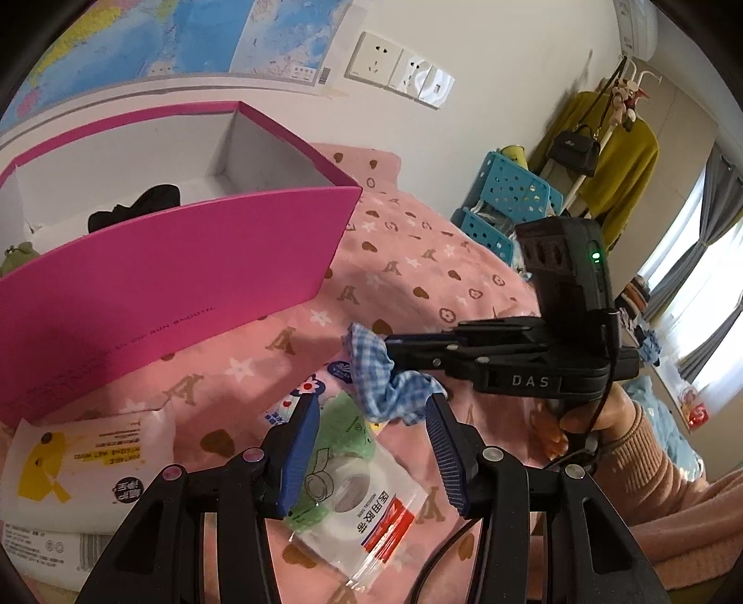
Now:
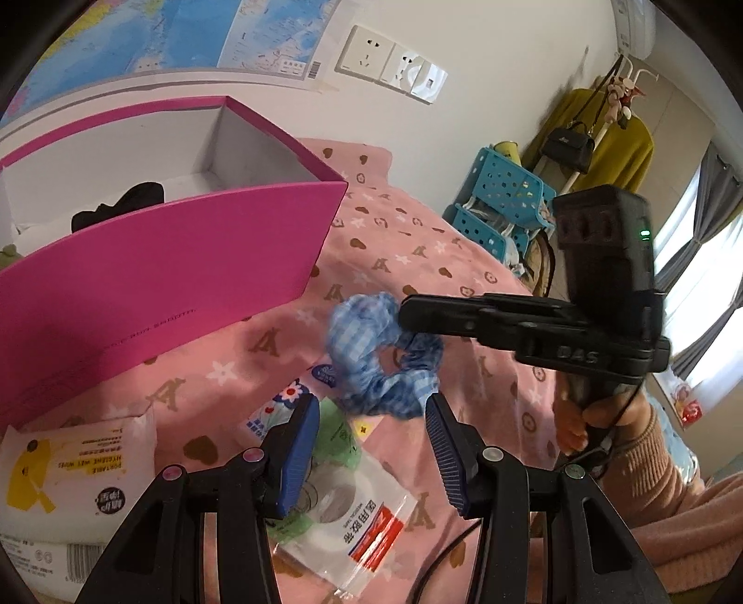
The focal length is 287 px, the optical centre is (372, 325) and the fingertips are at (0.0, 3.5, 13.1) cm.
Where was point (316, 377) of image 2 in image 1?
[332, 373]
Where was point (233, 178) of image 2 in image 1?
[247, 182]
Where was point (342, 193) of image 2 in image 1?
[356, 198]
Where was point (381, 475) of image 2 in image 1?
[394, 468]
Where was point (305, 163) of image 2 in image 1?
[319, 168]
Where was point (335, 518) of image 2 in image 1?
[350, 508]
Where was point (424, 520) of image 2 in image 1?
[434, 513]
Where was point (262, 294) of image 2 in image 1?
[277, 295]
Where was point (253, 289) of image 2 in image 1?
[270, 289]
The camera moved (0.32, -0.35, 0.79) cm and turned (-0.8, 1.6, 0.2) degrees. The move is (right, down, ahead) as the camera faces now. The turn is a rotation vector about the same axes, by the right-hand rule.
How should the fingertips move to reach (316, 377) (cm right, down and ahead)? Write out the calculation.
Same point in image 1: (332, 373)
Lens distortion: small
Without the rotation = (332, 373) rotated by (0.8, -1.6, -0.2) degrees = (324, 369)
Disparity in x = 324 − 316 = 8 px, too small to triangulate
Estimated depth ≈ 15.7 cm
Right of the camera = (x − centre x) × depth ÷ focal length = (316 − 372) × 15.7 ÷ 287 = -3.1 cm
Down from the camera = (y − centre y) × depth ÷ focal length = (377 − 325) × 15.7 ÷ 287 = 2.8 cm
Offset = (right, down, depth) − fingertips = (-3.1, 2.8, 15.7) − (0.0, 3.5, 13.1) = (-3.1, -0.7, 2.6) cm
Between the fingers? no
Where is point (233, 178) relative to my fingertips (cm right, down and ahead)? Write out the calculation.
Same point in image 1: (247, 182)
Lens distortion: too large to triangulate
Estimated depth ≈ 25.0 cm
Right of the camera ≈ -14.8 cm
Down from the camera ≈ -15.6 cm
Offset = (right, down, depth) − fingertips = (-14.8, -15.6, 25.0) − (0.0, 3.5, 13.1) = (-14.8, -19.1, 11.9) cm
Between the fingers? no
